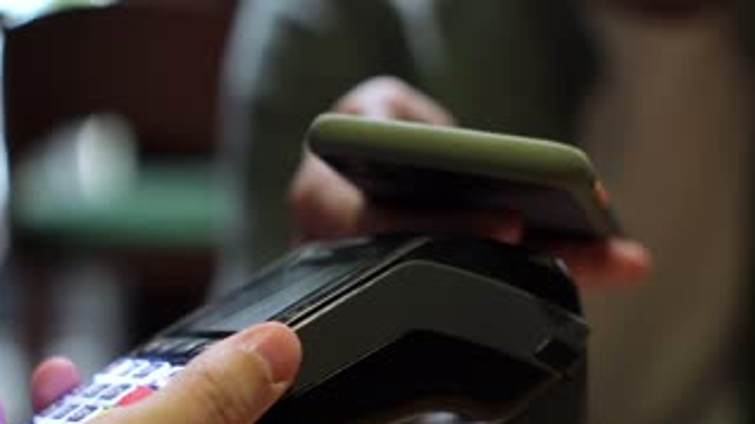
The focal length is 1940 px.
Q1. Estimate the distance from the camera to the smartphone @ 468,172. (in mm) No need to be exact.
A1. around 559 millimeters

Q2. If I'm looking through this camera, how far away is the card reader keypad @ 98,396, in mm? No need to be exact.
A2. around 543 millimeters

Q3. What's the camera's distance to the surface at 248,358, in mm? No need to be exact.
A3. around 503 millimeters

